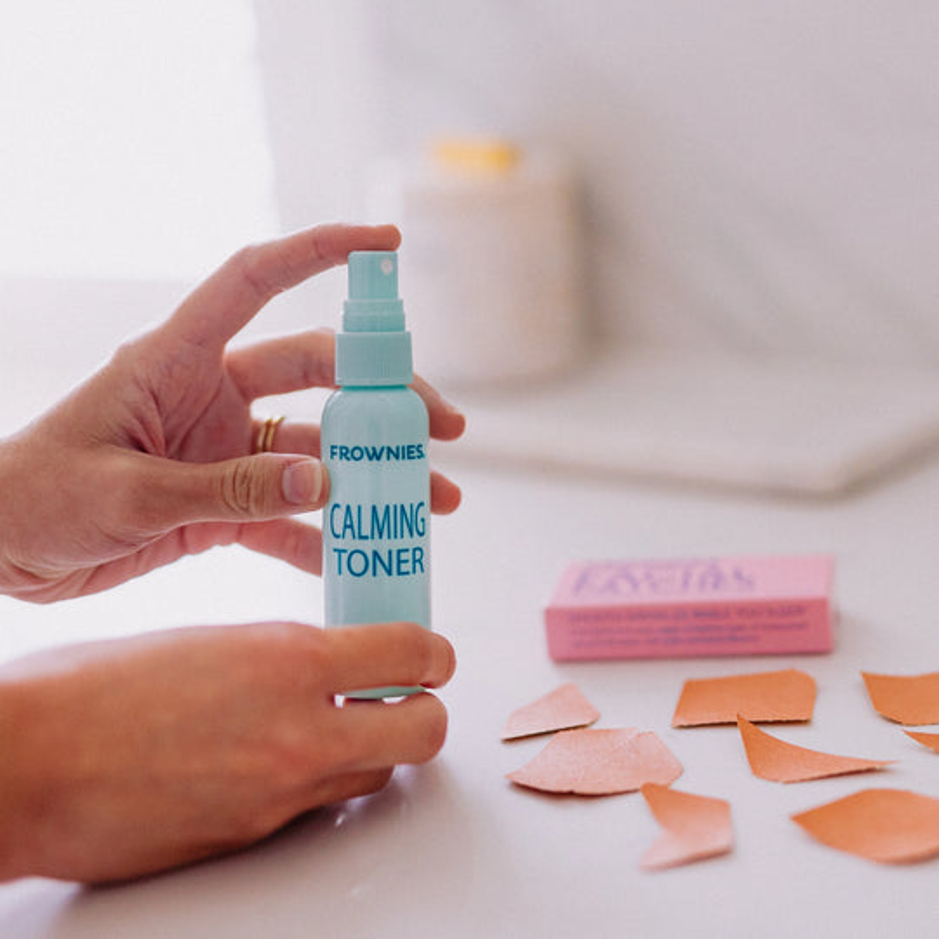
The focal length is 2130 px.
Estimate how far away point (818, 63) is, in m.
0.99
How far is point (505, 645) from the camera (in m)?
0.74
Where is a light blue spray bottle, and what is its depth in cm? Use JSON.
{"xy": [374, 463], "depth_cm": 62.6}
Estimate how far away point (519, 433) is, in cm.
97.4
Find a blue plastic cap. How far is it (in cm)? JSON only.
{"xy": [372, 324], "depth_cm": 63.2}
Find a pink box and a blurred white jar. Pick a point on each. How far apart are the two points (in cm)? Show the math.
Pink box: at (691, 607), depth ≈ 71.6 cm
Blurred white jar: at (487, 263), depth ≈ 104.1 cm
Gap in the image plane ≈ 16.1 cm
Depth gap = 104.1 − 71.6 = 32.5 cm
Straight-line distance = √(gap in the image plane² + depth gap²) = √(16.1² + 32.5²) = 36.3 cm
